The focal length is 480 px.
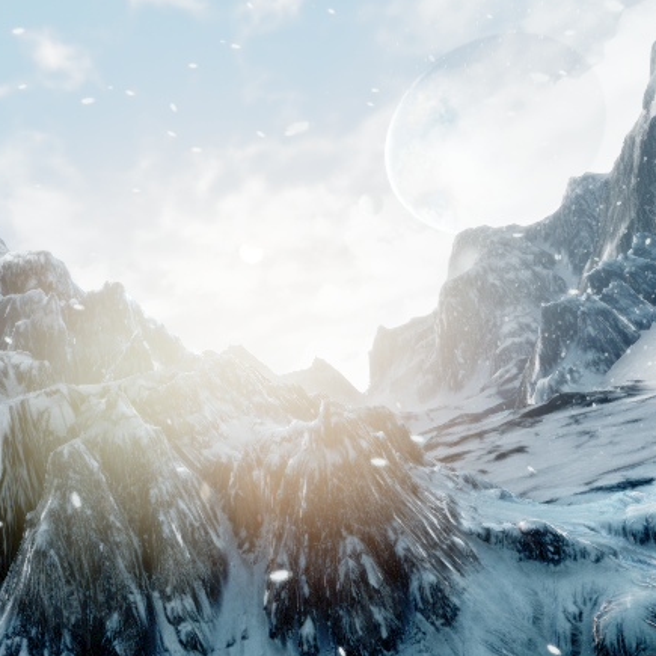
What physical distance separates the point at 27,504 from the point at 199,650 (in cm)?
328

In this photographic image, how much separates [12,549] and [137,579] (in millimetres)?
1919

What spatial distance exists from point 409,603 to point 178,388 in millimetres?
5478

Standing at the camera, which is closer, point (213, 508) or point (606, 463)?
point (213, 508)

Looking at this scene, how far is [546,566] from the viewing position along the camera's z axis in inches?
252

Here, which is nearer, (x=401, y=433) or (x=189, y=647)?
(x=189, y=647)

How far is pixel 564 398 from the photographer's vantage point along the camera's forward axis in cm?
2794

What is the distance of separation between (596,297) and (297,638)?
43.1 m

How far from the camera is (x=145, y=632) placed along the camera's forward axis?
5.74 m

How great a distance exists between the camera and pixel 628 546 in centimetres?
682

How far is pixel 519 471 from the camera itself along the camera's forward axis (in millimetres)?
16370

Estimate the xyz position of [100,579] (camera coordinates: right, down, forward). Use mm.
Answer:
(-2876, 3143, 5922)

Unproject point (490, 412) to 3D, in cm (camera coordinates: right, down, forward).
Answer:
(1638, 857, 5319)

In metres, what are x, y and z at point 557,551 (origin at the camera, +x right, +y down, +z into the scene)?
(2.70, 2.67, 6.42)

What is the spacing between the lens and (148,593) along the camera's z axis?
6076 millimetres

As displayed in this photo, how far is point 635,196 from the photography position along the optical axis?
50.9 m

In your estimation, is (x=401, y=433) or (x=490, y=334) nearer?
(x=401, y=433)

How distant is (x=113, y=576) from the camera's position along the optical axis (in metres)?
5.99

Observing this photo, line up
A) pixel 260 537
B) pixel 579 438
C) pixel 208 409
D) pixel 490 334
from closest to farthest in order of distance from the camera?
pixel 260 537
pixel 208 409
pixel 579 438
pixel 490 334

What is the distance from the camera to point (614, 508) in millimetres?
8500

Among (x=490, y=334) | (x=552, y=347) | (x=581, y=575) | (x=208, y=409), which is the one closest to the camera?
(x=581, y=575)

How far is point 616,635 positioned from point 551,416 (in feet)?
75.2

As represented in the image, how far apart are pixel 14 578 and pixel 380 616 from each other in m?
4.59
